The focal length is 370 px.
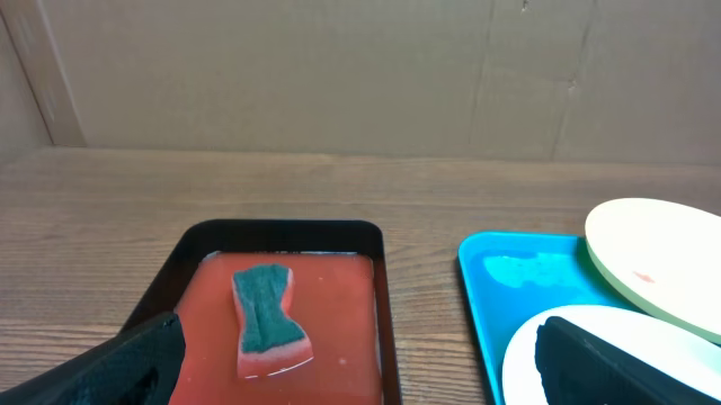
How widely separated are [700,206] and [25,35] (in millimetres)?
983

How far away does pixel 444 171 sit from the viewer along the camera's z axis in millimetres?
564

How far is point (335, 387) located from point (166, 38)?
535 millimetres

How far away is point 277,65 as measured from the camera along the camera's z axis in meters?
0.549

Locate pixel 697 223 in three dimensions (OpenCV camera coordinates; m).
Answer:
(0.359, 0.021, 0.387)

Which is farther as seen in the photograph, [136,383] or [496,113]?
[496,113]

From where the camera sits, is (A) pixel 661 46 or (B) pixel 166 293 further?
(A) pixel 661 46

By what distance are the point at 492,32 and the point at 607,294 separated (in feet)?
1.253

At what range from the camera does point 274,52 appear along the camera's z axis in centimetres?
54.0

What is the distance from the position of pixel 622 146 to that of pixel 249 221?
23.93 inches

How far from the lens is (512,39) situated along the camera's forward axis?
527 mm

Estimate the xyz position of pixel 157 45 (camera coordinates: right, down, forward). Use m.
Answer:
(-0.302, -0.234, 0.536)

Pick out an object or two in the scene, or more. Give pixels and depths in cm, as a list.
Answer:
- tray (508, 280): 35.1 cm
- green sponge (270, 315): 27.6 cm

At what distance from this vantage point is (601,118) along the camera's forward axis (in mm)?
583

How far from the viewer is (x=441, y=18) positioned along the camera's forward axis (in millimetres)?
515

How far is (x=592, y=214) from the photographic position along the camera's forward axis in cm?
38.3

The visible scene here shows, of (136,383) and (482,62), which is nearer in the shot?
(136,383)

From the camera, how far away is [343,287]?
0.337 m
